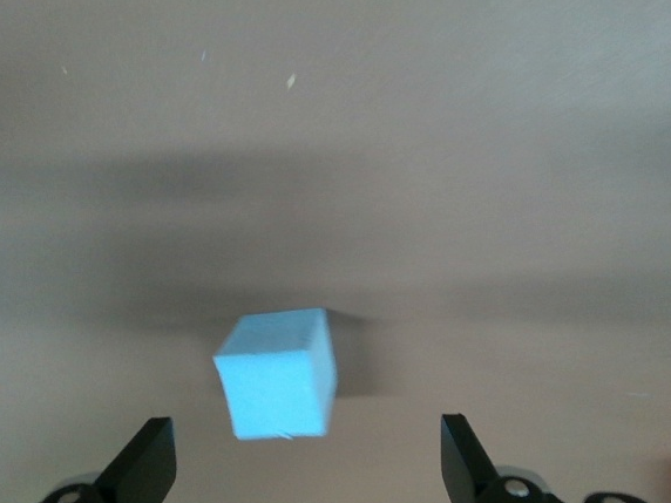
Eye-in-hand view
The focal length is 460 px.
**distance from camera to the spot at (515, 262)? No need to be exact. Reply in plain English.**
The depth of the spot at (515, 262) is 293 mm.

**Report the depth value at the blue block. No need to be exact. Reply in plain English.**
The range from the camera to the blue block is 256 mm.

